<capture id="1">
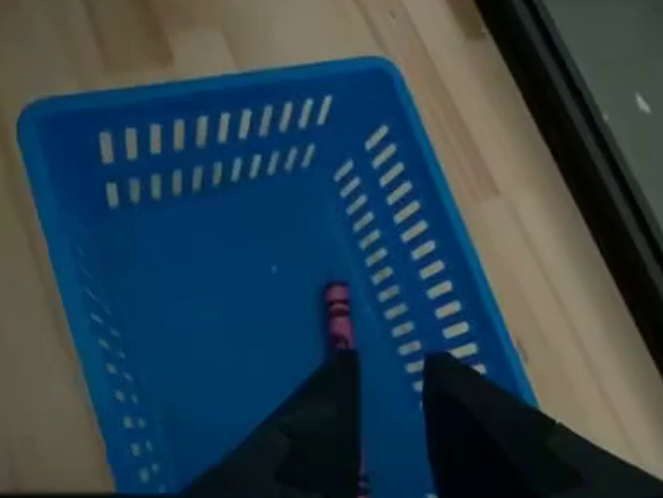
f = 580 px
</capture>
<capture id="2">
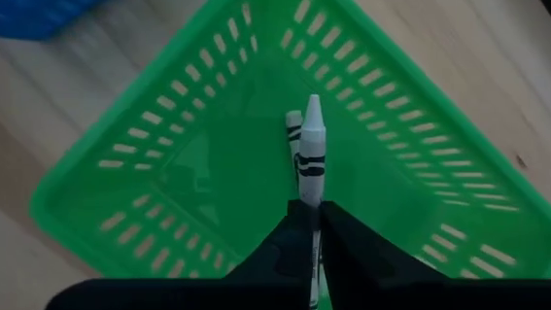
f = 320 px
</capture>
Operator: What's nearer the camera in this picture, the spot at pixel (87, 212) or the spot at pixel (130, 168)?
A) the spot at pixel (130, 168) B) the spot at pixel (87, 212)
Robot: B
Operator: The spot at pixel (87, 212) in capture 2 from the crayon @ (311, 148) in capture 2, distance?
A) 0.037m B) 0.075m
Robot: B
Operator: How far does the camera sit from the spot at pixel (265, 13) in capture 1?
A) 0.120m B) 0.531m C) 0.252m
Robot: C
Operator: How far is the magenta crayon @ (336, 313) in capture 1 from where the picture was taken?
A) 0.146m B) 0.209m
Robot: B
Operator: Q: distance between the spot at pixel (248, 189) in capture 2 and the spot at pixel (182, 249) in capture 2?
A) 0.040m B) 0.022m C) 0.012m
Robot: A
